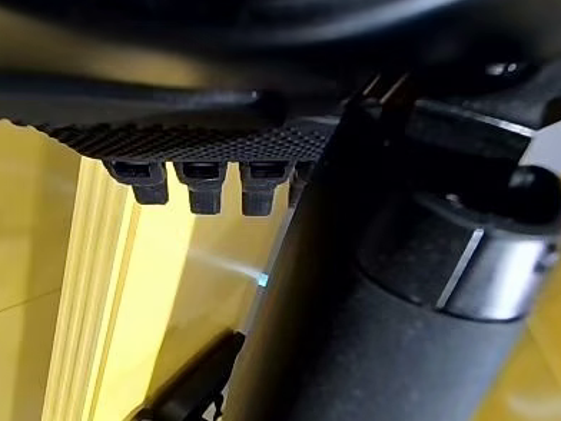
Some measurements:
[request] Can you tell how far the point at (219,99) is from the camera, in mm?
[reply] 57 millimetres
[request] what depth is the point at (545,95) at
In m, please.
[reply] 0.055 metres
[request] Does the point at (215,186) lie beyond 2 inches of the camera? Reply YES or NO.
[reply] YES
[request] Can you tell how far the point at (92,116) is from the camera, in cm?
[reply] 6.2 centimetres
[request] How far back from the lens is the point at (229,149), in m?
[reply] 0.096 metres
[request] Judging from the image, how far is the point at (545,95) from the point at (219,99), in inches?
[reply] 1.5 inches
